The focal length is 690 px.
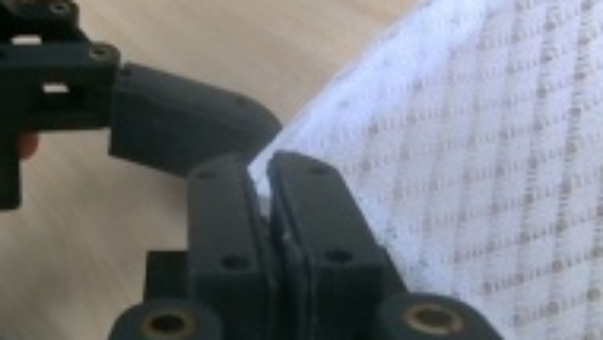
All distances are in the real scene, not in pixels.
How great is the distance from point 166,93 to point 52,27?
1.59 inches

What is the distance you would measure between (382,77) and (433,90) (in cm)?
1.2

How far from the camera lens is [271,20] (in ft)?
0.671

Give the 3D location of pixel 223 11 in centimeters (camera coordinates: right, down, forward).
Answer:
(-2.5, -5.0, 21.8)

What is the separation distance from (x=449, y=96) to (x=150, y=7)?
0.126m

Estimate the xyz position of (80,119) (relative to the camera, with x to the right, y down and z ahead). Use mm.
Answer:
(-55, -13, 165)

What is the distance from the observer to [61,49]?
16.0 cm

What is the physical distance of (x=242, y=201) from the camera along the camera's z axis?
91mm

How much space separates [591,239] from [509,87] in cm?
3.7

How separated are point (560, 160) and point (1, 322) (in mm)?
182

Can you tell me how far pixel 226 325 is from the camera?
76 millimetres

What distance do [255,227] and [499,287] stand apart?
67mm

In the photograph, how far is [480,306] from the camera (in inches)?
5.40

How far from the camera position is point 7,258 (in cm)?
23.6

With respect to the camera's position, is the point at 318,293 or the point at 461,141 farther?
the point at 461,141

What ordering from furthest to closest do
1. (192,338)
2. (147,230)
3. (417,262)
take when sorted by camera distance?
(147,230)
(417,262)
(192,338)

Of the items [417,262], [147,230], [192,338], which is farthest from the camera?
[147,230]

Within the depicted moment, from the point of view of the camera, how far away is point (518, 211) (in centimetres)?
14.1

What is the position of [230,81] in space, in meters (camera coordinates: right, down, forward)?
(-0.022, -0.026, 0.205)

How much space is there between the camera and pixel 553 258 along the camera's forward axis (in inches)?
5.34

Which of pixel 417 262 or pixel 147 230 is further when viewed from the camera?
pixel 147 230

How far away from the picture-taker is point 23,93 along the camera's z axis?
0.510ft

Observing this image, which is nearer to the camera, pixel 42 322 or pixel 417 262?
pixel 417 262
